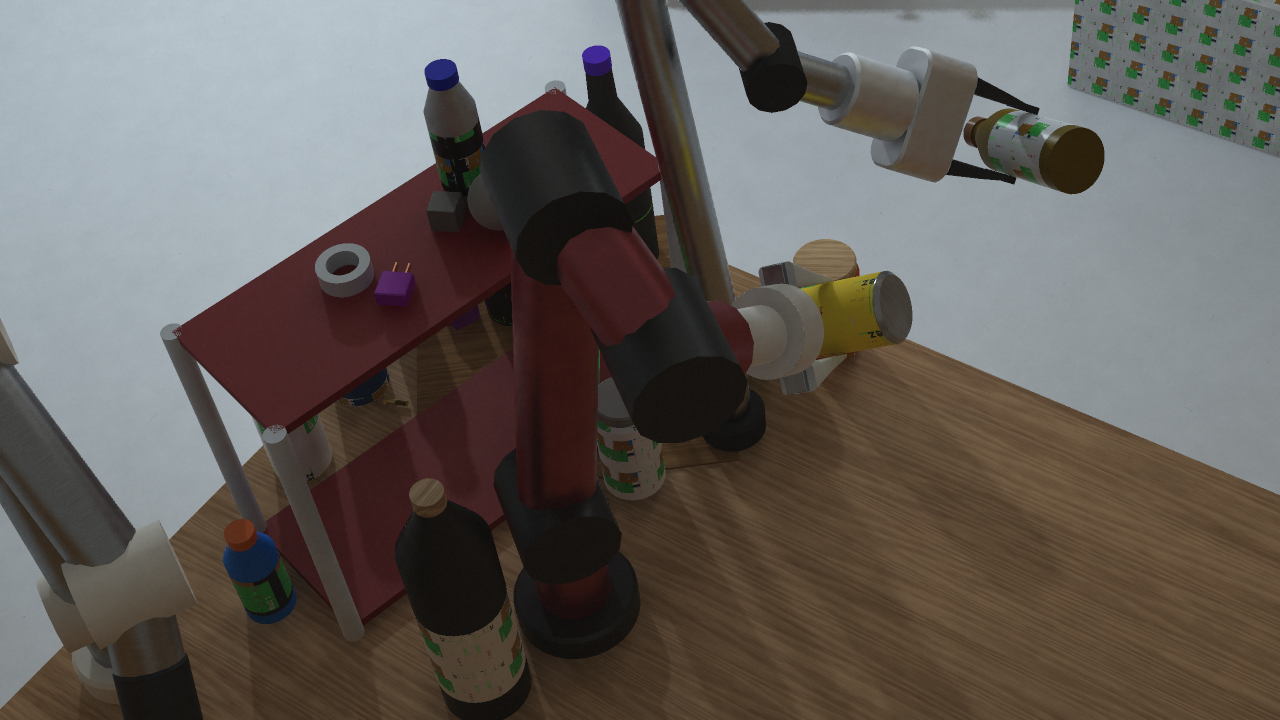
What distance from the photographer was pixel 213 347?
5.539 feet

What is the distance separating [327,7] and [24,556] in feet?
4.718

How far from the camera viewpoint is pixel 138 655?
1.508 meters

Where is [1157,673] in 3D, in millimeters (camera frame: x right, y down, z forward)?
(487, 295, 1725)

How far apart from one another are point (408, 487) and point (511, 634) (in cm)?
30.4

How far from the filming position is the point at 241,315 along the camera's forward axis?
171.2 centimetres

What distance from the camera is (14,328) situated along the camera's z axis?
3.347 metres

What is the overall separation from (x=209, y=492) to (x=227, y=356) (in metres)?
1.422

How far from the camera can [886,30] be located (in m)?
3.649

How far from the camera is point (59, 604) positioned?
172.5 cm

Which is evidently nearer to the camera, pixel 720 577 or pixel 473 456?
pixel 720 577

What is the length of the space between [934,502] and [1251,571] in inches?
12.39

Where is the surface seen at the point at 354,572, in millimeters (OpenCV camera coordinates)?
(-294, 218, 1884)

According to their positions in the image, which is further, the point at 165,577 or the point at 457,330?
the point at 457,330

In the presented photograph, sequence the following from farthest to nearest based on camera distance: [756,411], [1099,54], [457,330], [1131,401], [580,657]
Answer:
[1099,54] > [1131,401] > [457,330] > [756,411] > [580,657]

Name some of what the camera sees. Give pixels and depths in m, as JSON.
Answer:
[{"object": "plug", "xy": [395, 287], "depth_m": 1.692}]

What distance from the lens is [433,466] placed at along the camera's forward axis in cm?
196.7

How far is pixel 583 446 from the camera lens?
5.300 ft
